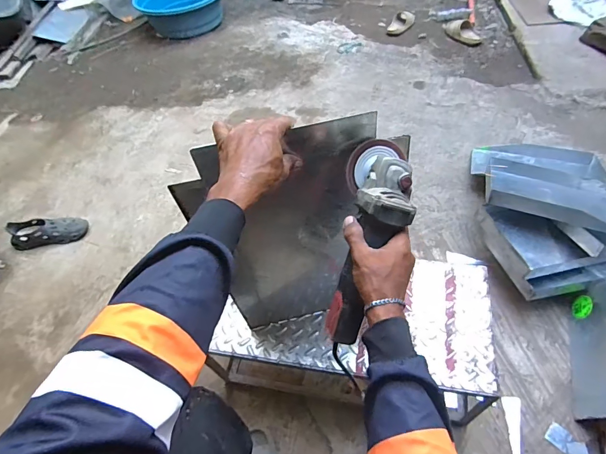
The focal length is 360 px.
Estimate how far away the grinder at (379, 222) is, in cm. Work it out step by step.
Endpoints: (390, 139), (355, 389)
Actual size ≈ 34.4 cm
Size in the image = √((390 − 355)² + (389 − 139)²) = 252 px
Depth = focal length × actual size ÷ size in the image = 360 × 34.4 ÷ 252 = 49.1 cm
